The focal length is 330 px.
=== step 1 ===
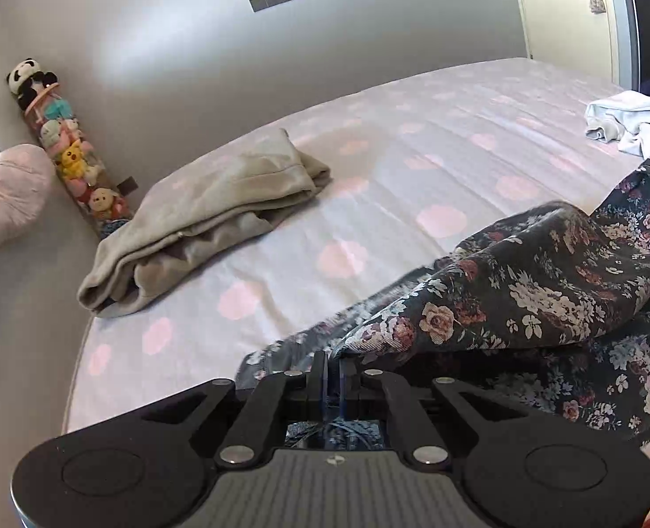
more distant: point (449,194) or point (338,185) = Point (338,185)
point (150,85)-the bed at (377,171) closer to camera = The bed at (377,171)
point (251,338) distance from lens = 392 millimeters
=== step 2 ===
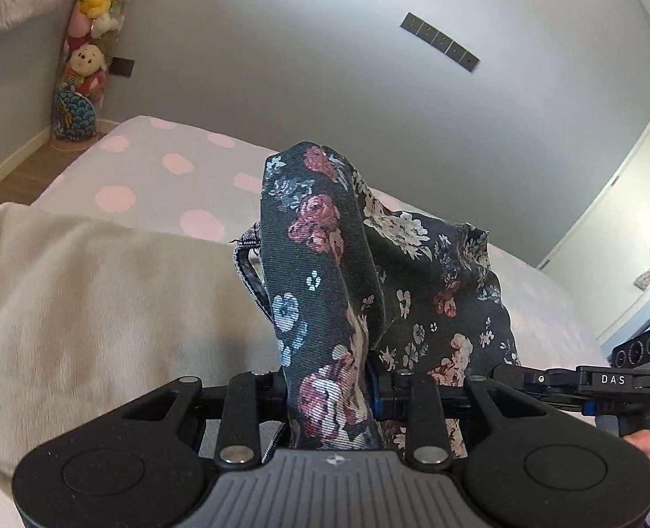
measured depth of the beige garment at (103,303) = 216 millimeters
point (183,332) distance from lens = 231 millimeters
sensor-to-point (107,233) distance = 278 millimeters
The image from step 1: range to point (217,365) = 375 millimeters
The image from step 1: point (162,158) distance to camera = 1747 millimeters
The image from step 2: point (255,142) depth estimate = 1481 millimeters
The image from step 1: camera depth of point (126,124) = 1548 millimeters
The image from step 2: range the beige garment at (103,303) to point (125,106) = 1551 millimeters
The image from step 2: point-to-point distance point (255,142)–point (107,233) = 1328 millimeters
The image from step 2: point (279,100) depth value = 1357 millimeters
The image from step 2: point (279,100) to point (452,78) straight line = 825 millimeters
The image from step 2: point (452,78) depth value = 1312 millimeters
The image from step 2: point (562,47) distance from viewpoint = 1131 millimeters
